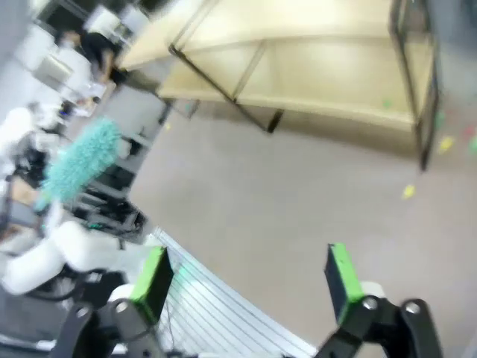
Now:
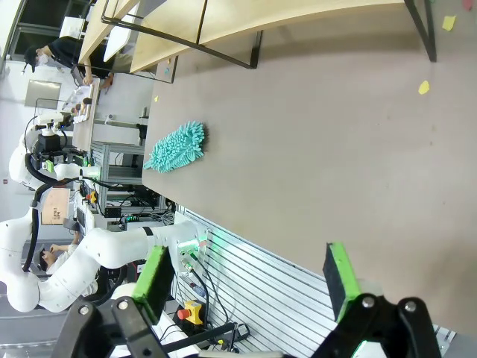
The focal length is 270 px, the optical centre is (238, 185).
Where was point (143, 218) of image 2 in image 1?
[108, 230]
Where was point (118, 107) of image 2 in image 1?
[118, 116]
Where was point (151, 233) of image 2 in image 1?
[123, 248]
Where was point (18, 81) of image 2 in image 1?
[37, 50]
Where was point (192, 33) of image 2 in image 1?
[228, 83]
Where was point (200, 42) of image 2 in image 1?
[236, 97]
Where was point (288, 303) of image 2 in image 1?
[235, 346]
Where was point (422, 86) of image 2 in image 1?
[409, 189]
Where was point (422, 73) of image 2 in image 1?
[410, 179]
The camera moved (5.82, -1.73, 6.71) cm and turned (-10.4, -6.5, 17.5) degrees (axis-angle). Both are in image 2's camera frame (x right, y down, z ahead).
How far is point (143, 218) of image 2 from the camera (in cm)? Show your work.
Match in image 1: (108, 230)
Lens distortion: too large to triangulate
Estimated depth ≈ 247.2 cm
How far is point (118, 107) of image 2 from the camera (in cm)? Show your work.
Match in image 1: (118, 116)
Lens distortion: too large to triangulate
Estimated depth ≈ 383.8 cm
